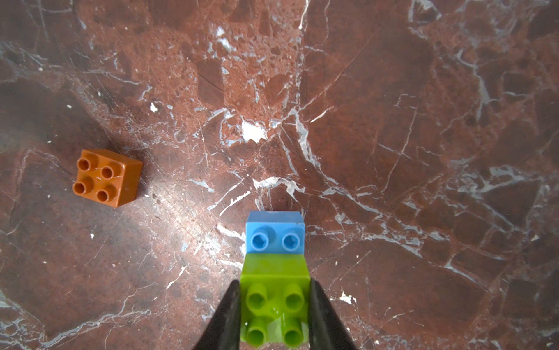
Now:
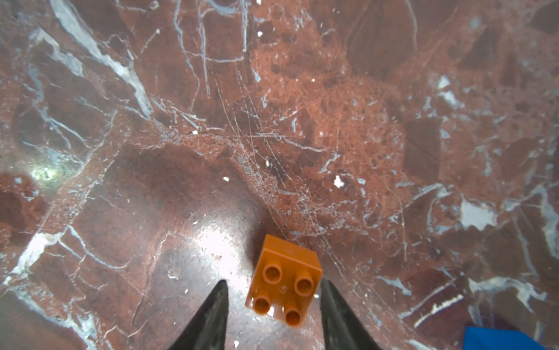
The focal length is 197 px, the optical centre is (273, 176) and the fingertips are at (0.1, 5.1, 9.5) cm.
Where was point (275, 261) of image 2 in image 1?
[85, 156]
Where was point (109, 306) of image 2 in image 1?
out of view
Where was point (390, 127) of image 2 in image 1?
[186, 66]
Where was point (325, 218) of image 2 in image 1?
[147, 136]
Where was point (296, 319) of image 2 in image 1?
[105, 197]
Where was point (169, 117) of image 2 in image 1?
[18, 57]
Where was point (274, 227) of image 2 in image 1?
[110, 143]
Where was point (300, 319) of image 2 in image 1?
[108, 198]
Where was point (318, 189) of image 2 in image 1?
[139, 114]
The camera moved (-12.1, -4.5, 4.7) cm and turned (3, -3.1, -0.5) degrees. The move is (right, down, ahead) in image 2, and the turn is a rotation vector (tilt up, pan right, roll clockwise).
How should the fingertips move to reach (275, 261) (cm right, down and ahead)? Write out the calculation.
Same point in image 1: (85, 156)
Lens distortion: small
With the camera's turn undone = (85, 156) rotated by (-3, 3.1, 0.5) degrees = (105, 166)
Disparity in x = 105 - 275 = -170 px
Pixels from centre = 105 - 273 = -168 px
Depth = (focal length * move right - pixels from centre * move ahead) / disparity = (197 * (-12.1) - (-168) * 4.7) / (-170) = (-2383.7 - (-789.6)) / (-170) = -1594.1 / (-170) = 9.4 cm
Right of the camera ~ 0.1 cm
Down from the camera ~ 3.7 cm
Offset = (right, down, depth) - fingertips = (0.1, 3.7, 9.4) - (0.1, 5.1, 9.5) = (0.0, -1.4, -0.1) cm
Would the fingertips close on that exact spot? maybe
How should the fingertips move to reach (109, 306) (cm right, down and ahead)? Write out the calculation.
Same point in image 1: out of view, so can't triangulate
Estimated depth ~ 12.7 cm
Right of the camera ~ -10.5 cm
Down from the camera ~ 7.9 cm
Offset = (right, down, depth) - fingertips = (-10.5, 7.9, 12.7) - (0.1, 5.1, 9.5) = (-10.6, 2.8, 3.2) cm
Would the fingertips close on that exact spot? no
